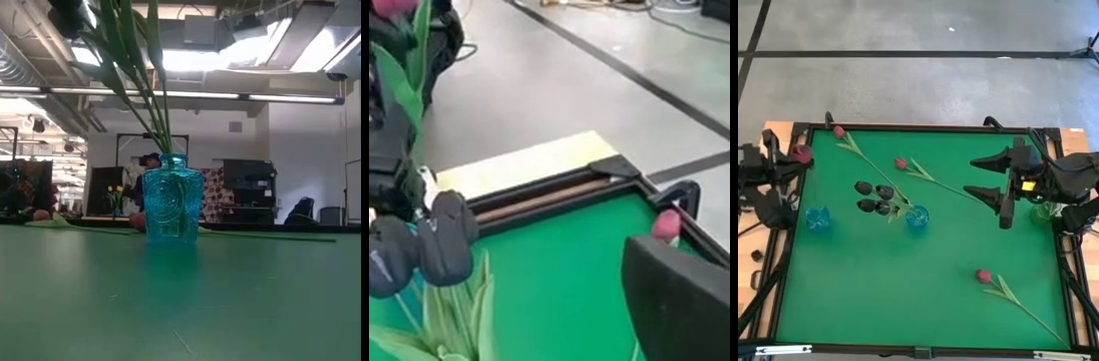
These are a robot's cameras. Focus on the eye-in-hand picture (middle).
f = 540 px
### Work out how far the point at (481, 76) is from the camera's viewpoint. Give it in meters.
3.136 m

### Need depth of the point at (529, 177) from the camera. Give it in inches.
35.1 in

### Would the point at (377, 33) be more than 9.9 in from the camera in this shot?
yes

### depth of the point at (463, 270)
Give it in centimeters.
33.0 cm

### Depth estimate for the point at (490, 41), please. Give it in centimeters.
356.7 cm

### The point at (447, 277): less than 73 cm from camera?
yes

